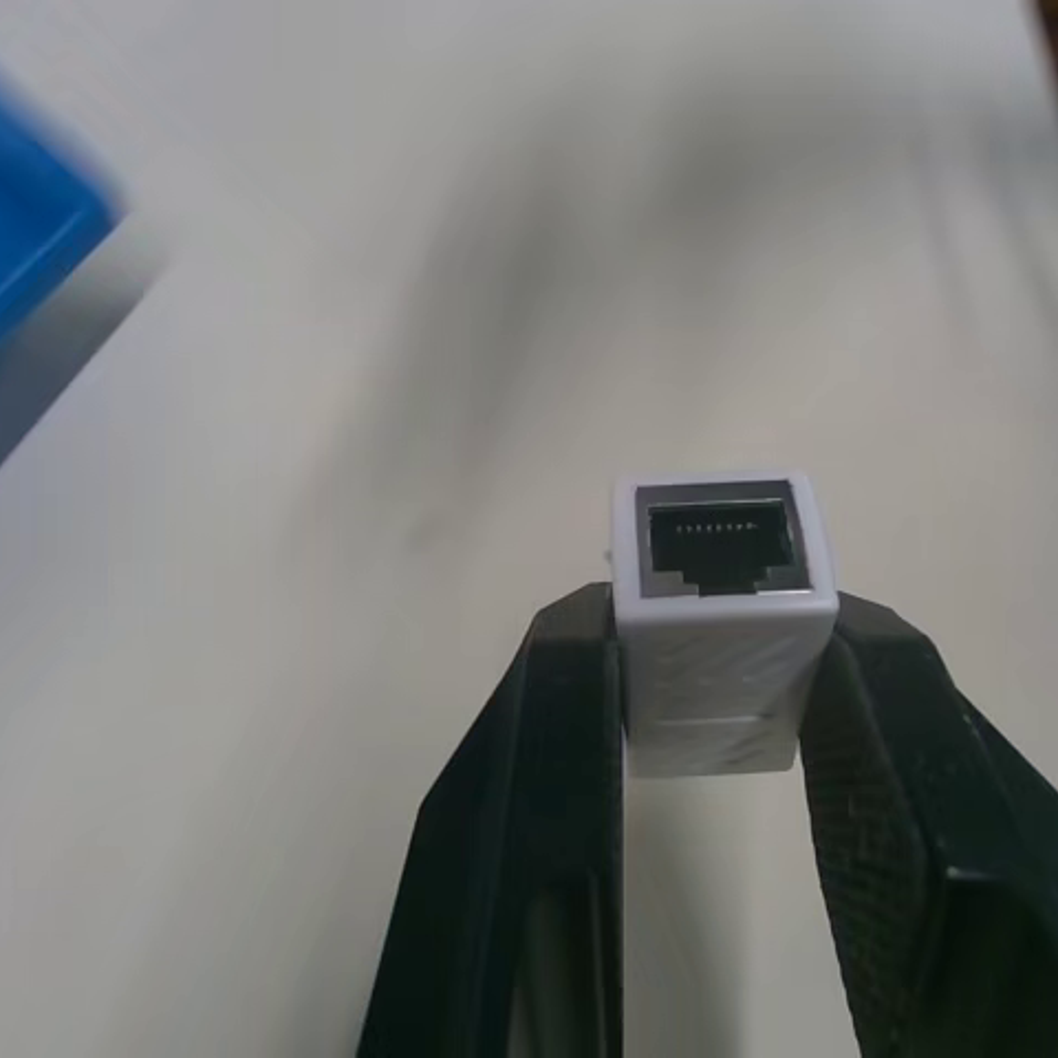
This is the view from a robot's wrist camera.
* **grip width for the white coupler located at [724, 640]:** 2.0 centimetres
